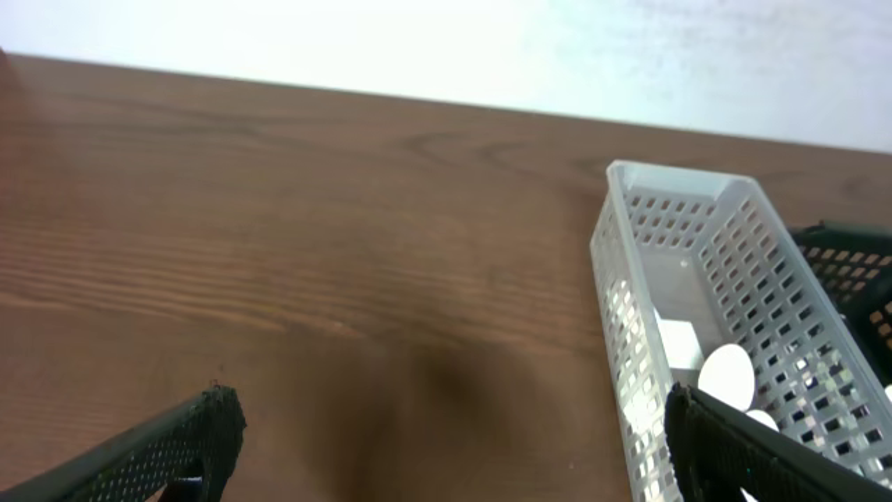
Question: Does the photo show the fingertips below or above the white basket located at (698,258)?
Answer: below

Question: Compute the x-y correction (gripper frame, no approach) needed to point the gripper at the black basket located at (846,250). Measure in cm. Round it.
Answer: 32 centimeters to the right, 8 centimeters down

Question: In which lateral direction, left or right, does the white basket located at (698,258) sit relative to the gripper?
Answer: right

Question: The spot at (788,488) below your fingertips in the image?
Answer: yes

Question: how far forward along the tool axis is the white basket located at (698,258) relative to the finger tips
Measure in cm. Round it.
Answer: approx. 31 centimeters

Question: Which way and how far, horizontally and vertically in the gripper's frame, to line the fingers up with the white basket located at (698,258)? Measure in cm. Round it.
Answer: 23 centimeters to the right, 12 centimeters down

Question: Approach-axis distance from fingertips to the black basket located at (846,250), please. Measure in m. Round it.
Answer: approx. 0.25 meters

